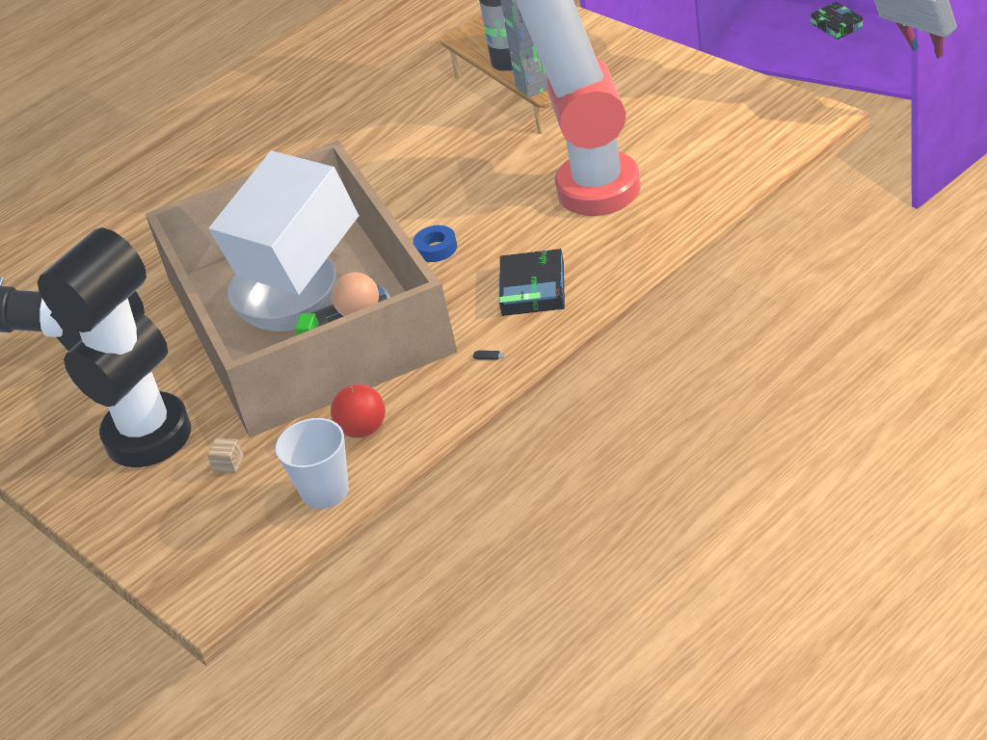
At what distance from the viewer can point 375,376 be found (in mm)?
2347

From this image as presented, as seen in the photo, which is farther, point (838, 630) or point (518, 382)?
point (838, 630)

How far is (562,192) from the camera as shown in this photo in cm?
255.9

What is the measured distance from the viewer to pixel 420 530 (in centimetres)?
304.6

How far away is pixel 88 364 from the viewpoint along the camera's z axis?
220.5cm

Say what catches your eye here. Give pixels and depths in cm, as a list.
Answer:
- cup (315,461): 222.8 cm
- ball (354,293): 232.0 cm

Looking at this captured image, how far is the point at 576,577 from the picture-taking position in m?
2.91

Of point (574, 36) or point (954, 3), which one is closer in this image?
point (574, 36)

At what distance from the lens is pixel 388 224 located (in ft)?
7.93

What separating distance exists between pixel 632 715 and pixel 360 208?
2.851 ft

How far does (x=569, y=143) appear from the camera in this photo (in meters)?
2.52

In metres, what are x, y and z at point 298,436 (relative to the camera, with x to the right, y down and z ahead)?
(-0.243, 0.083, 2.201)

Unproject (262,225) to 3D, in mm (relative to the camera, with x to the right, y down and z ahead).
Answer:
(-306, -191, 2347)

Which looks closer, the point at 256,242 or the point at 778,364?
the point at 256,242

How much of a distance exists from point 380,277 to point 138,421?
43.1 centimetres

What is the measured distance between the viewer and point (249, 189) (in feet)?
7.88

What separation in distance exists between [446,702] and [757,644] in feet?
1.61

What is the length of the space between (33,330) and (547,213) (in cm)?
75.0
